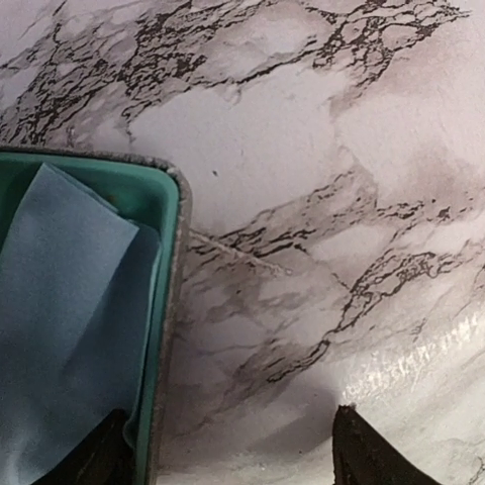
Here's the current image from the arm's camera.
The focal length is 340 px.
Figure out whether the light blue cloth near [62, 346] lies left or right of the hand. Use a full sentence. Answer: For alignment with the light blue cloth near [62, 346], the direction of travel is left.
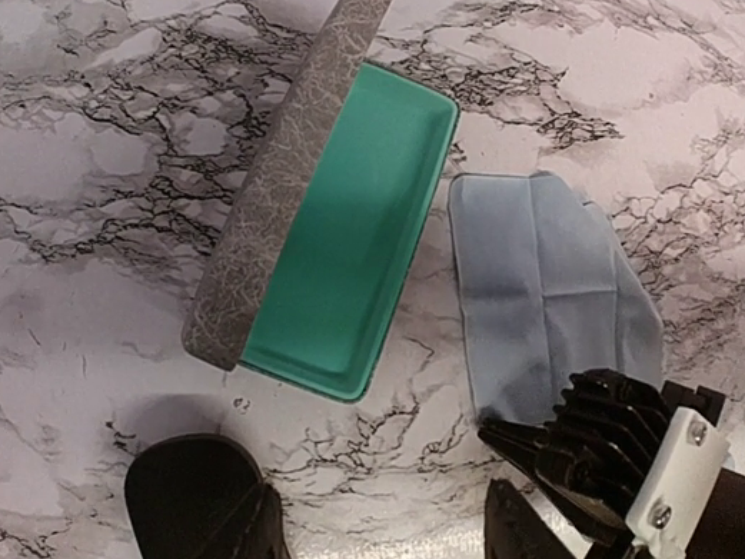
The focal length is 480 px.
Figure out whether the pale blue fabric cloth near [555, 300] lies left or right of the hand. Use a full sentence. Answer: For alignment with the pale blue fabric cloth near [555, 300], the direction of travel is right.
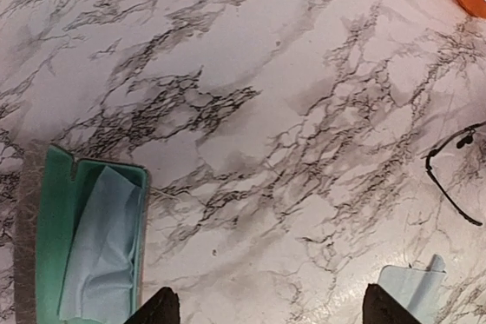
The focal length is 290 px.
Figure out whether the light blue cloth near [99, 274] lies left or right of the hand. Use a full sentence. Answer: For alignment with the light blue cloth near [99, 274], the direction of travel is left.
